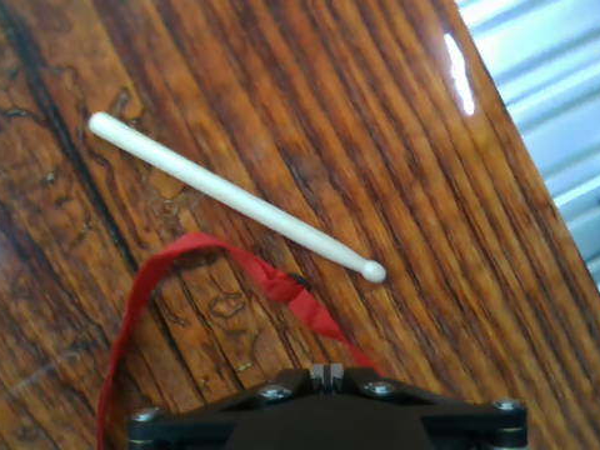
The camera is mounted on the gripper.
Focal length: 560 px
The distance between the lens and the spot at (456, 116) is 15.6 inches.
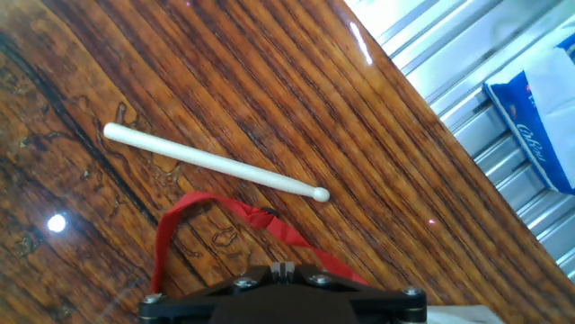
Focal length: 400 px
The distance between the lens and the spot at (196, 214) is 16.2 inches.
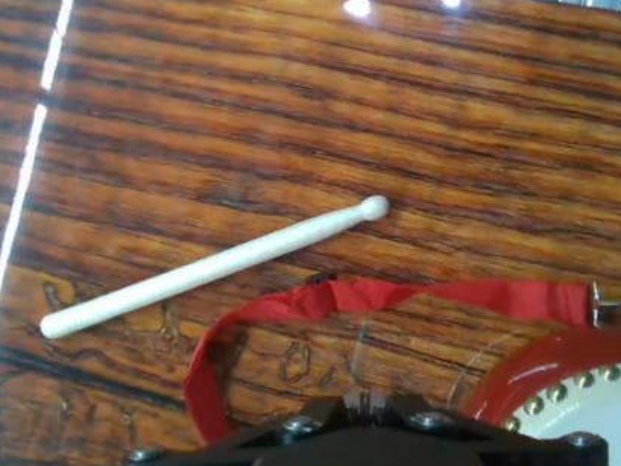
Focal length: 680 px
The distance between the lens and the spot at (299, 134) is 16.8 inches.
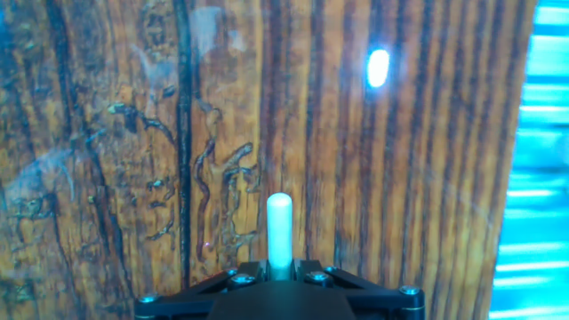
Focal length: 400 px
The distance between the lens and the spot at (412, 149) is 13.0 inches.
